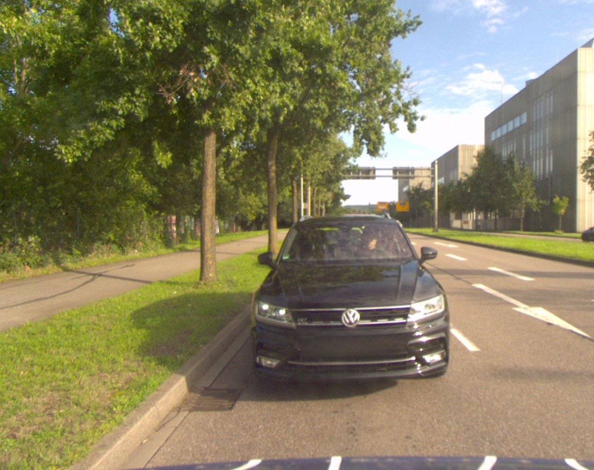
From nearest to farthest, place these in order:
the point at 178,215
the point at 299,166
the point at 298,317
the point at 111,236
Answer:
the point at 298,317
the point at 111,236
the point at 178,215
the point at 299,166

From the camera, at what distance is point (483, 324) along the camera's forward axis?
6.93m

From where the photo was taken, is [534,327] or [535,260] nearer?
[534,327]

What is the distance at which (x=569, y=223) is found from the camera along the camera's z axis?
188 feet

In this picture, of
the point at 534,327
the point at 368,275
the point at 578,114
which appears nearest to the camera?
the point at 368,275

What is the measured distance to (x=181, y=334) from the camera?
6.57m

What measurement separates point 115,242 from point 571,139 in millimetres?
59816

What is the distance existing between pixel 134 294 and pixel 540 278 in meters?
10.1

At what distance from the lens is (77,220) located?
14.5m

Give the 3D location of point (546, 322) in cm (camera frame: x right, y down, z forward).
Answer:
(390, 136, 682)

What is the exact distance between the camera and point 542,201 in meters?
54.8

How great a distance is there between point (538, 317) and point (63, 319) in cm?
784

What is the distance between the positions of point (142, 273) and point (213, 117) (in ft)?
19.8

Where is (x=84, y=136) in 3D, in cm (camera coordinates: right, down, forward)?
(-343, -161, 780)

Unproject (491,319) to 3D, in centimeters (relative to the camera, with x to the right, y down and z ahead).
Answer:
(322, 139, 728)

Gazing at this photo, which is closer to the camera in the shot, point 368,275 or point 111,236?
point 368,275

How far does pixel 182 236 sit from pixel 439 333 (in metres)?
24.0

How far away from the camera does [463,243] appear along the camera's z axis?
27723 mm

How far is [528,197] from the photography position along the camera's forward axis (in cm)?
5495

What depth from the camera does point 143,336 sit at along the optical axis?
6682 mm

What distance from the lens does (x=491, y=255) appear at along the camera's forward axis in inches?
747

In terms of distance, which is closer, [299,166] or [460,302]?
[460,302]

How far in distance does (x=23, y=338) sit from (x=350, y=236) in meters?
4.69
